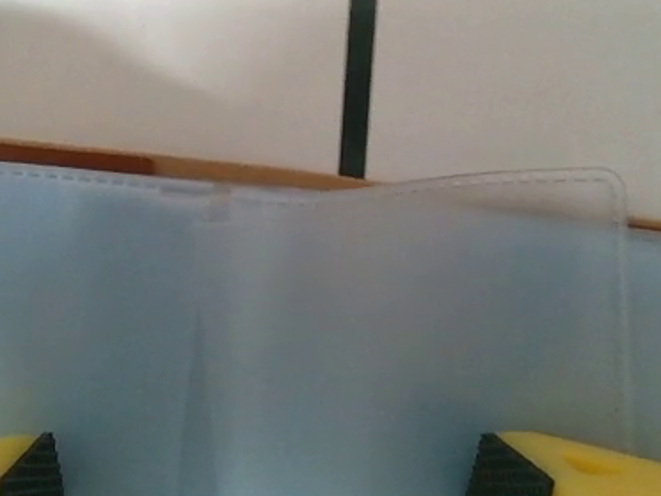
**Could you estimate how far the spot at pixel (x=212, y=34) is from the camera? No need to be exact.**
100mm

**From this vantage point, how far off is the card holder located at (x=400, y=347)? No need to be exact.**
94mm

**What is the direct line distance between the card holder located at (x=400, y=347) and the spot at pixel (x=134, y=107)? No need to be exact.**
53mm

